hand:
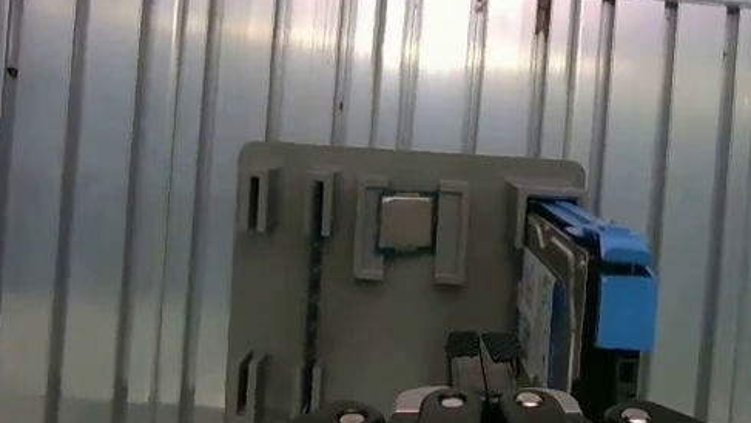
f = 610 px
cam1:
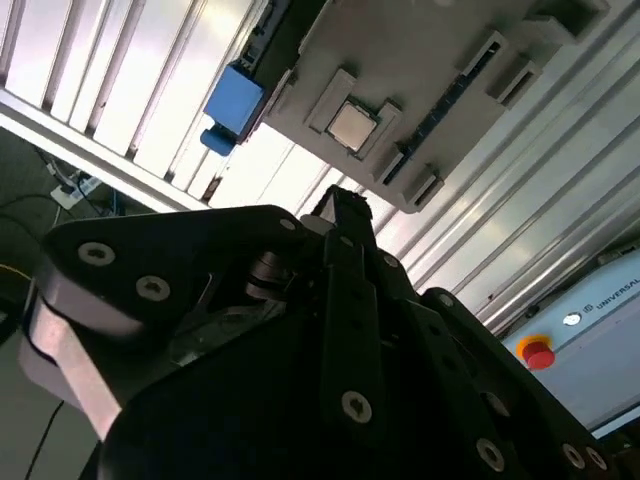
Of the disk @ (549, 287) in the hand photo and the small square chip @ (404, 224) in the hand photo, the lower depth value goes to the disk.
